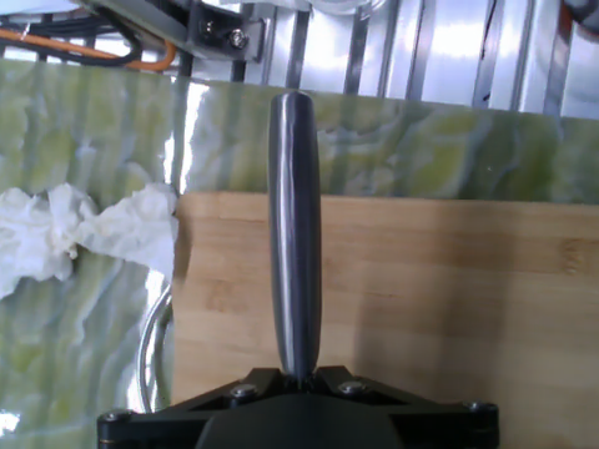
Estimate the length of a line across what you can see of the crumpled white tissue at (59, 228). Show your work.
Physical size ≈ 6.6 cm
Edge pixels: (54, 187), (66, 279)
Apparent size = √((66 - 54)² + (279 - 187)²) = 93 px
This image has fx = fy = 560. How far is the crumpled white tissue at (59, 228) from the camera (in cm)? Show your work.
Distance = focal length · physical size / apparent size = 560 · 6.6 / 93 = 39.7 cm
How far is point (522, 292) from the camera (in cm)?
31.3
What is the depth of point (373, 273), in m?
0.336
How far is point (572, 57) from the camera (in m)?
0.323
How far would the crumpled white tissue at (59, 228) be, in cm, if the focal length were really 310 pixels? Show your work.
Distance = focal length · physical size / apparent size = 310 · 6.6 / 93 = 22.0 cm
